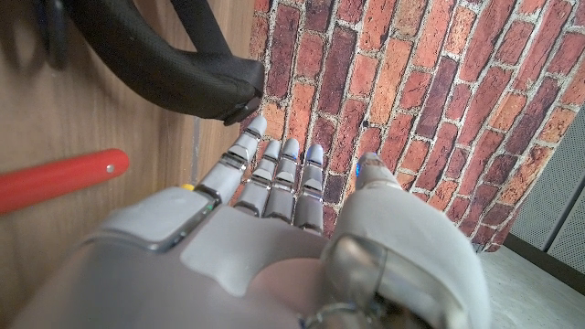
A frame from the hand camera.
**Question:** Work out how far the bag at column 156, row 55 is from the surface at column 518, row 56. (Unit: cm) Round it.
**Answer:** Close to 76 cm.

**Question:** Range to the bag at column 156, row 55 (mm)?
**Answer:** Estimated at 103 mm.

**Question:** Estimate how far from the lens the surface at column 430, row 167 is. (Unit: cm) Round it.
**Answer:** It's 60 cm away.

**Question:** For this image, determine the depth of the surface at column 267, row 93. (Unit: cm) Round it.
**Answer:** 52 cm or so.

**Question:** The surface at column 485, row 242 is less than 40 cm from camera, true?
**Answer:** Nope.

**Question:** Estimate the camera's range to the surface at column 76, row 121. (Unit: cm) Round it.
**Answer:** Close to 12 cm.

